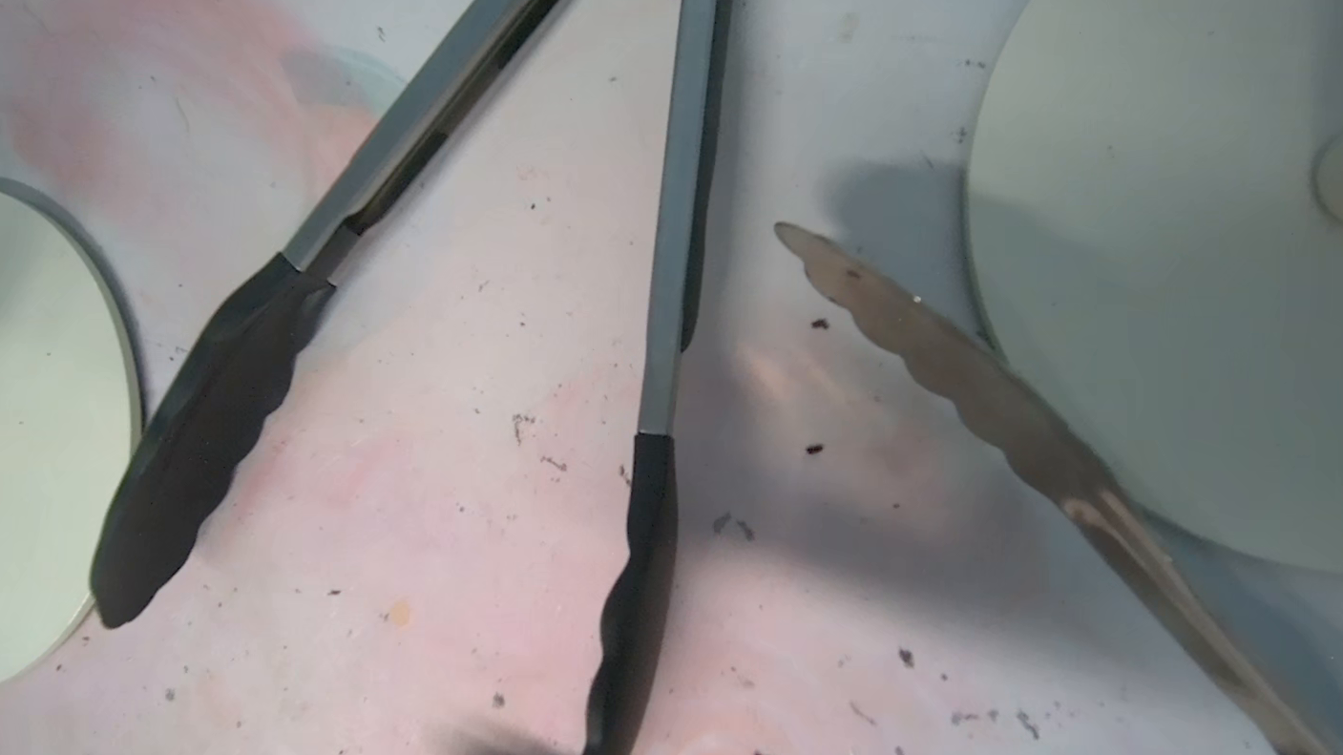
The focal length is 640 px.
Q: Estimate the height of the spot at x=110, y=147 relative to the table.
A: 0.0 cm
